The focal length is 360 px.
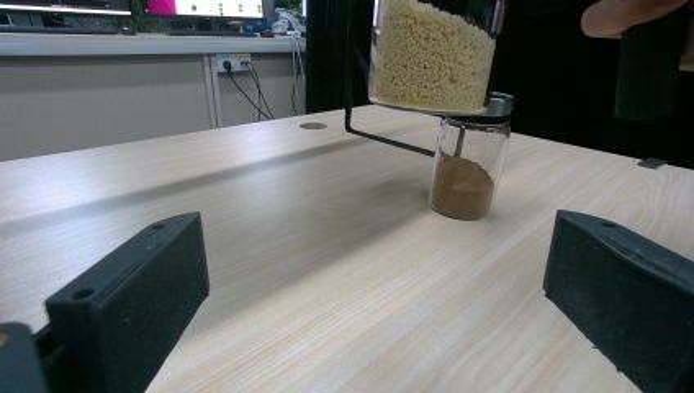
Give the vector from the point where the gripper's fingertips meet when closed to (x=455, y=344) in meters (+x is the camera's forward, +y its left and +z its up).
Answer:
(0.076, -0.049, -0.072)

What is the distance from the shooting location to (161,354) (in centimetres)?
6.4

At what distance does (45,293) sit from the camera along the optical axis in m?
0.216

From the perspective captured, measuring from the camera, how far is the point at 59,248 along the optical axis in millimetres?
261

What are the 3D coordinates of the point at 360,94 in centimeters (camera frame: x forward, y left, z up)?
(156.4, -6.2, 45.1)

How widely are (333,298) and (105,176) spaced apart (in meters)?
0.320

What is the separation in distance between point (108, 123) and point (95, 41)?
30.8 centimetres

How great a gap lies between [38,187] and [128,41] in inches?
51.06

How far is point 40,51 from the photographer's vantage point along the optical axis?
3.994 feet

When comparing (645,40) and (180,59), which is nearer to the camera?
(645,40)

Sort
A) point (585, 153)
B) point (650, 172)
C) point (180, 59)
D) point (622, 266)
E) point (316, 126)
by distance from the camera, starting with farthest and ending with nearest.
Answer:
point (180, 59) → point (316, 126) → point (585, 153) → point (650, 172) → point (622, 266)

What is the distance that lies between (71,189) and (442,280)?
0.369 m

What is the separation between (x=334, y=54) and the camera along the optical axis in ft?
5.078

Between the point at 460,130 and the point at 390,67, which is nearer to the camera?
the point at 390,67

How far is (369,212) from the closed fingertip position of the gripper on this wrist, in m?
0.216

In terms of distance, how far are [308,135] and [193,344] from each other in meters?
0.425

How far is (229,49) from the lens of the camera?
164.7cm

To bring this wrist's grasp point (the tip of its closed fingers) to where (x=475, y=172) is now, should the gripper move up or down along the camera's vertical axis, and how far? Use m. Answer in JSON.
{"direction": "up", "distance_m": 0.028}

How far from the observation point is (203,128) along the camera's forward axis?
66.83 inches

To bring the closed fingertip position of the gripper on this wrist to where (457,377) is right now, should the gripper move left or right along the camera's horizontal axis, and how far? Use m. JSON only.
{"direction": "right", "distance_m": 0.044}

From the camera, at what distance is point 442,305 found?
218mm

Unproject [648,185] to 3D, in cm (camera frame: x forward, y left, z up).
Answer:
(41.1, -35.3, 1.3)

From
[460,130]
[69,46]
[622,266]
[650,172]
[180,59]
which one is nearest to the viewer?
[622,266]

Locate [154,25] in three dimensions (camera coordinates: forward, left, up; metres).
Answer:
(1.761, 0.960, 0.856)

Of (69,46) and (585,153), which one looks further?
(69,46)

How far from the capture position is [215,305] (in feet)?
0.694

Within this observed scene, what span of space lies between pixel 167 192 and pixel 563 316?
1.150 ft
